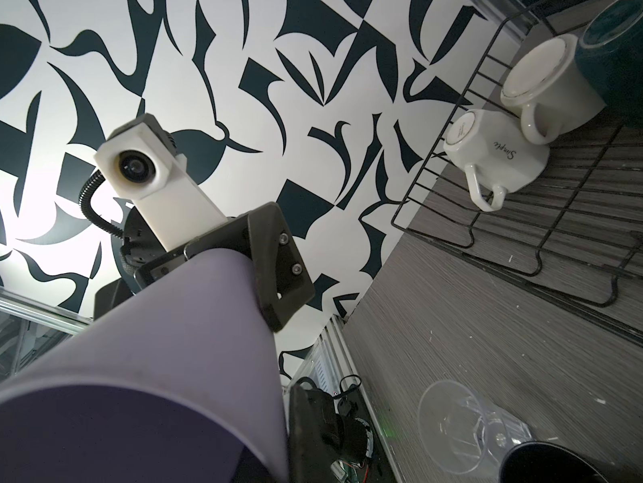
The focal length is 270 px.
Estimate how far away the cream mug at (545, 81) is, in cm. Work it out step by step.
True span ~ 10.4 cm
Opposite edges: (529, 51), (572, 129)
Apparent span = sqrt((572 - 529)**2 + (129 - 51)**2) = 89 px
Distance = focal length * true span / apparent span = 270 * 10.4 / 89 = 31.6 cm
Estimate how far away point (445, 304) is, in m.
0.452
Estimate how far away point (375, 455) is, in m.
0.457
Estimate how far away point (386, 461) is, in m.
0.436
